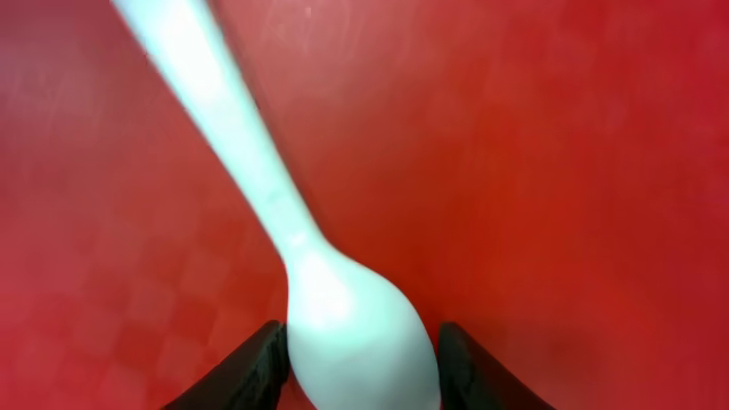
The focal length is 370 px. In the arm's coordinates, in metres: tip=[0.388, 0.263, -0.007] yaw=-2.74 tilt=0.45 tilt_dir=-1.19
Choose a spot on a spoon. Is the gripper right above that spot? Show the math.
Spoon: pixel (342, 319)
Spot straight below the gripper: (359, 339)
Offset right in the picture ≈ -0.005 m
Offset up in the picture ≈ 0.005 m
Picture right, in the arm's axes = (cos(yaw), sin(yaw)) = (cos(-2.74), sin(-2.74)) = (-0.920, -0.391)
Picture up, in the arm's axes = (-sin(yaw), cos(yaw)) = (0.391, -0.920)
Move = offset right × picture right + offset up × picture up = -0.005 × (-0.920, -0.391) + 0.005 × (0.391, -0.920) = (0.007, -0.003) m
New position = tip + move = (0.388, 0.263) + (0.007, -0.003) = (0.395, 0.260) m
Length of the move = √(0.007² + (-0.003)²) = 0.008 m
Lined up (within 0.02 m)? 0.008 < 0.02, so yes
